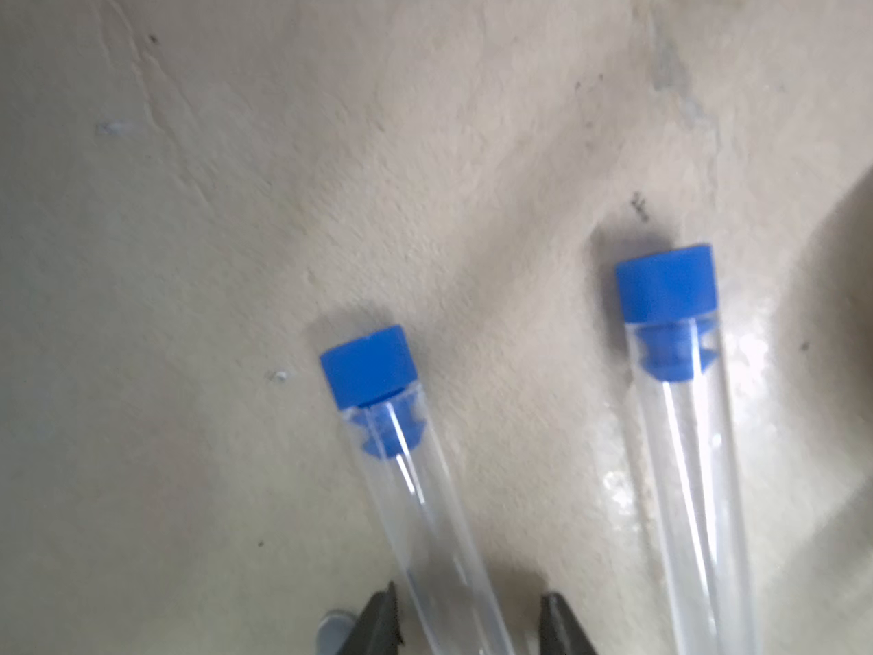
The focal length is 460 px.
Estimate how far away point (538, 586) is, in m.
0.097
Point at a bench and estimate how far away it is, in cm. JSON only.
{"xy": [121, 317], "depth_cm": 9.3}
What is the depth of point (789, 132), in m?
0.081
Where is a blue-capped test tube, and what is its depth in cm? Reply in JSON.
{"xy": [402, 487], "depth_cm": 9.5}
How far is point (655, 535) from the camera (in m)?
0.094
